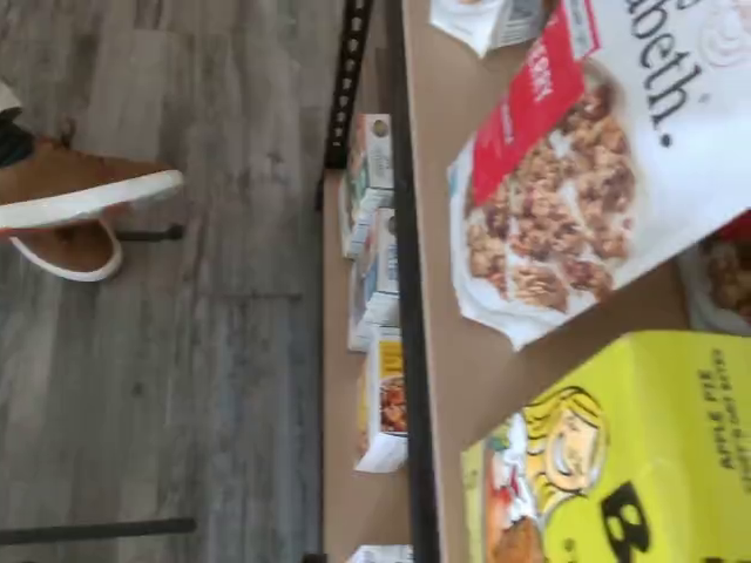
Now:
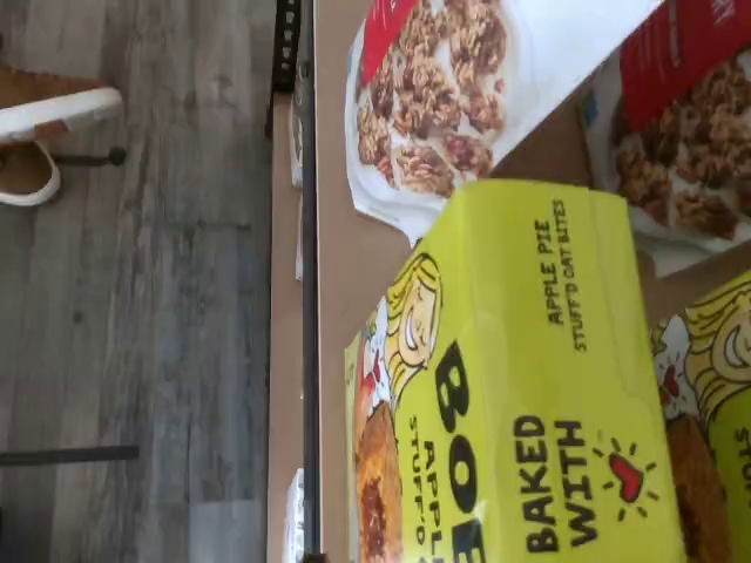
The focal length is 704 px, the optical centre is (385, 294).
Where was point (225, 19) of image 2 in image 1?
[276, 100]
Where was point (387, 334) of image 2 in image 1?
[527, 453]
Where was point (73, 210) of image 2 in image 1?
[133, 285]
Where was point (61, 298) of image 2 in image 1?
[122, 370]
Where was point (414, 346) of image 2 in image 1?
[567, 472]
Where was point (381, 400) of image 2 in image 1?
[523, 516]
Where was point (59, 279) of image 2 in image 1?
[120, 352]
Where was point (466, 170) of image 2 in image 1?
[583, 289]
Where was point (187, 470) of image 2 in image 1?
[242, 543]
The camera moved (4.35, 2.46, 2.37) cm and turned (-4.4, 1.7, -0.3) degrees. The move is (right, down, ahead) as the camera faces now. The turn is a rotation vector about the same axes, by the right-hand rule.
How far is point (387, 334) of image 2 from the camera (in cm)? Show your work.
Same point in image 1: (527, 453)
Lens distortion: small
Corrected for the turn = (527, 453) rotated by (4.4, -1.7, 0.3) degrees = (503, 397)
Disparity in x = 503 − 387 = 116 px
Pixels from centre = 503 − 385 = 118 px
Depth = (focal length × move right − pixels from centre × move ahead) / disparity = (704 × 4.35 − 118 × 2.37) / 116 = (3062.4 − 279.66) / 116 = 2782.74 / 116 = 24.0 cm
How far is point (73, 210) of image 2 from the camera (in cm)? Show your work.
Same point in image 1: (133, 285)
Lens distortion: small
Corrected for the turn = (133, 285) rotated by (4.4, -1.7, 0.3) degrees = (108, 229)
Disparity in x = 108 − 73 = 35 px
Pixels from centre = 108 − 385 = -277 px
Depth = (focal length × move right − pixels from centre × move ahead) / disparity = (704 × 4.35 − (-277) × 2.37) / 35 = (3062.4 − (-656.49)) / 35 = 3718.89 / 35 = 106.3 cm
